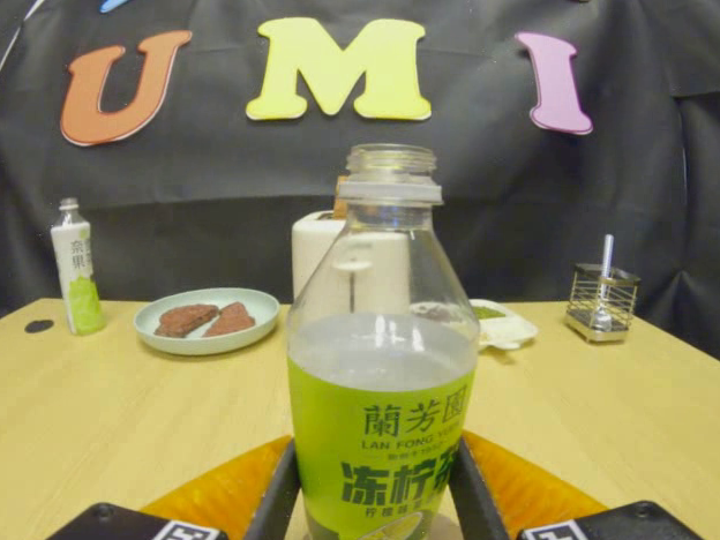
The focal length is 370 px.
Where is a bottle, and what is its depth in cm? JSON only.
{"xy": [381, 322], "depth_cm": 10.6}
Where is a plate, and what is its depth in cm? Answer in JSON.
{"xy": [262, 305], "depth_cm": 52.9}
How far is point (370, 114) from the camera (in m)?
0.588
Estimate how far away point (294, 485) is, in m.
0.125
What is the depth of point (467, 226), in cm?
65.0
